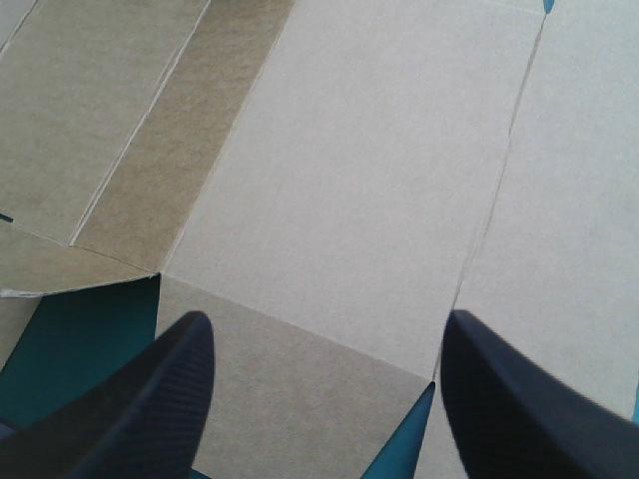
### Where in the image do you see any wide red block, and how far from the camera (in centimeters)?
I can't spot any wide red block.

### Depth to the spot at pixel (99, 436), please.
The depth is 7.0 cm.

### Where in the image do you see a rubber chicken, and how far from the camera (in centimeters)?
No rubber chicken in view, so I can't say.

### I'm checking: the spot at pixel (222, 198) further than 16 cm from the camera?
yep

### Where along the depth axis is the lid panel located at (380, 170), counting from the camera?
Close to 34.3 cm.

